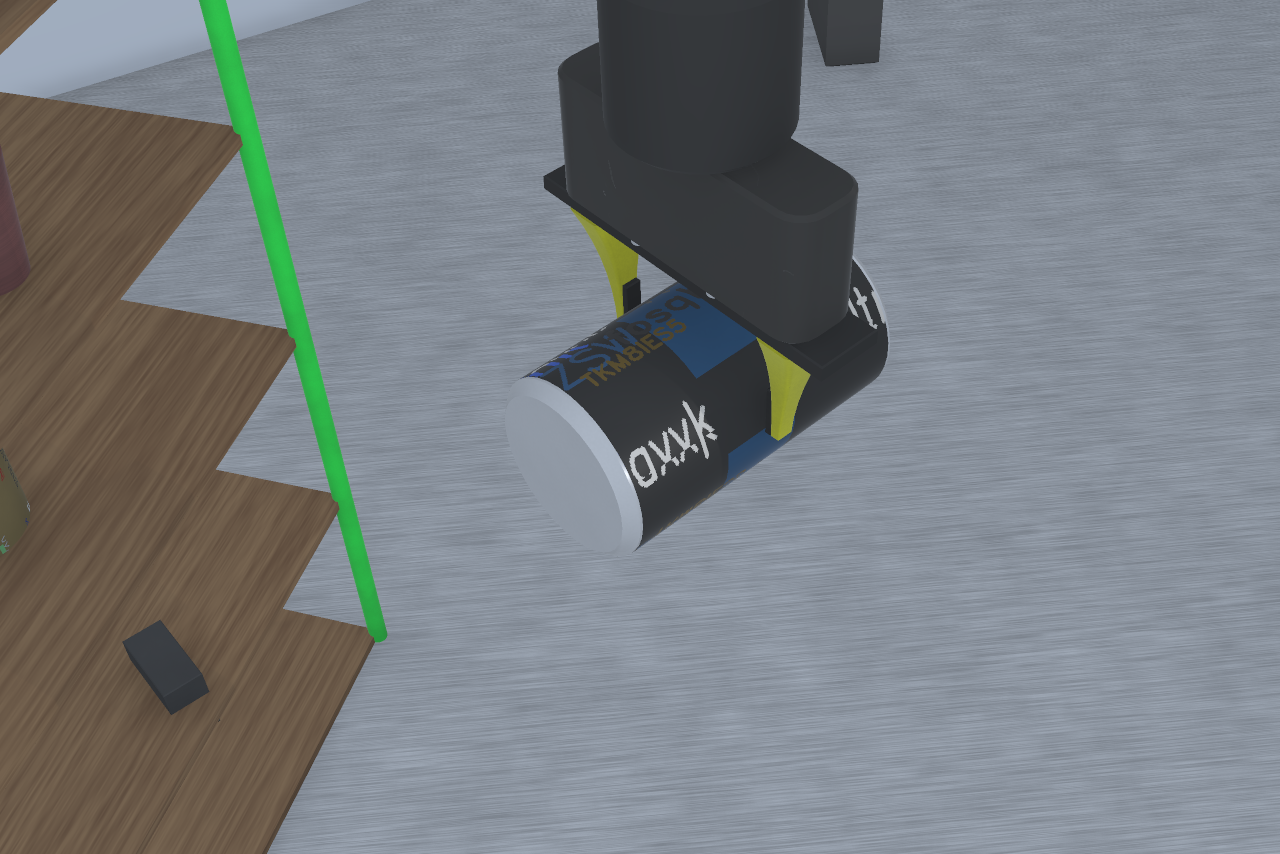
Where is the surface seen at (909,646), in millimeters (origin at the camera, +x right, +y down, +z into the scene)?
(256, 208, 1509)

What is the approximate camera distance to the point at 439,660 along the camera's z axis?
152.1 cm

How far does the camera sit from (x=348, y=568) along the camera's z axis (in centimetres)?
160.7

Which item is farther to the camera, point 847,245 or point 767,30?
point 847,245

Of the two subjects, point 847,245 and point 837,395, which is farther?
point 837,395

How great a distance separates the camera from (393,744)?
1.46 meters

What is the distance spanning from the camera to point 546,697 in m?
1.49

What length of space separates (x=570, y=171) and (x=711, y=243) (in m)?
0.07

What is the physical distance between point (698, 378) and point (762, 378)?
0.076 ft

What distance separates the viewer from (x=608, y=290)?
6.218ft

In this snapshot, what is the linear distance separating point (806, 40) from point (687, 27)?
6.320ft

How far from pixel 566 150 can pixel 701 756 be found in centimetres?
101.5

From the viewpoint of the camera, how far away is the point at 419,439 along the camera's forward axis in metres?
1.73

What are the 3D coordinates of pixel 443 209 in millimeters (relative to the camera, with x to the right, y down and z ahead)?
(-250, -276, 2021)

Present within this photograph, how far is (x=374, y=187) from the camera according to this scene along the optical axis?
6.761 ft

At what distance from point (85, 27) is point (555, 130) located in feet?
2.23

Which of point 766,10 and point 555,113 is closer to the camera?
point 766,10

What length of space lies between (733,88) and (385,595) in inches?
48.12

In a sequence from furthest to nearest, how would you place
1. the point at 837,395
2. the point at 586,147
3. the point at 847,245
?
the point at 837,395, the point at 586,147, the point at 847,245

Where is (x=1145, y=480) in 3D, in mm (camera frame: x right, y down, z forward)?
(523, 55, 1644)

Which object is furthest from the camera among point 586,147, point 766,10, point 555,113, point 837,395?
point 555,113

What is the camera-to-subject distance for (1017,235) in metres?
1.94

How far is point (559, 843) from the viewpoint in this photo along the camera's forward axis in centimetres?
137.7
